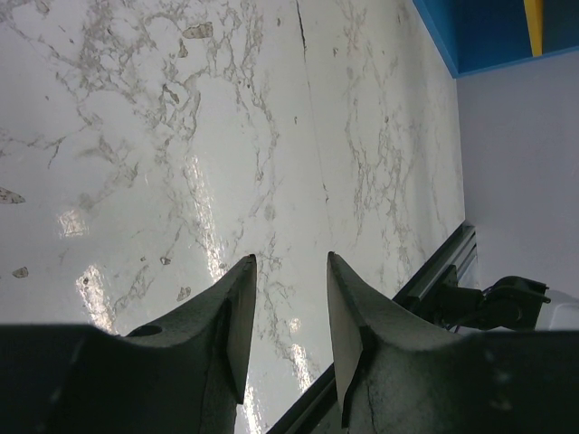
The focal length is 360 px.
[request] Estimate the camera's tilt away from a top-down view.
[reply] 50 degrees
